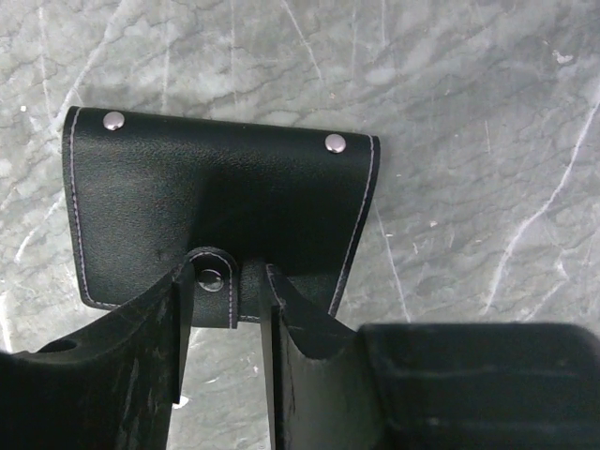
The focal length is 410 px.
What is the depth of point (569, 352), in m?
0.032
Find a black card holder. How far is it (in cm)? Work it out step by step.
Location: (227, 194)
Edge pixels: (68, 209), (358, 237)
Size in the image = √((358 − 68)² + (237 − 209)²) = 291 px
Real size ≈ 10.7 cm
Depth = focal length × real size / size in the image = 410 × 10.7 / 291 = 15.1 cm
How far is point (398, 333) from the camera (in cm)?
3.3
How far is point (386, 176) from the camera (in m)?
0.156
